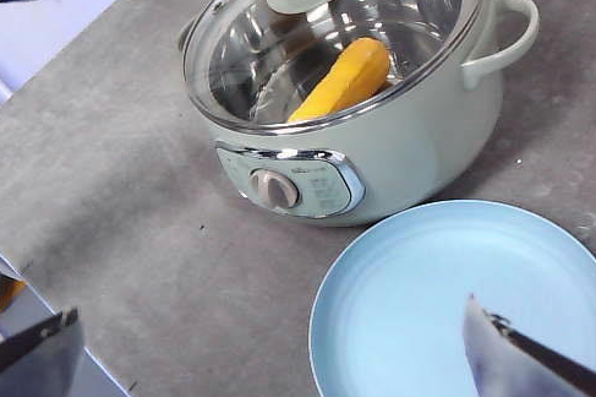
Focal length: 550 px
### how to center the jaws on the corn at pixel x=343, y=80? left or right, up or down, how much
Answer in mm. Answer in JSON. Use signs: + is right and up.
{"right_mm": 55, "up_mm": 12}

### how far do I still have to push forward to be even with the steamer at pixel x=391, y=157
Answer in mm. Answer in JSON.
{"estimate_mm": 262}

### Report the distance the corn at pixel x=343, y=80 lies ahead of the fingertips along the gripper's heading. Answer in mm. Answer in JSON.
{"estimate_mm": 354}

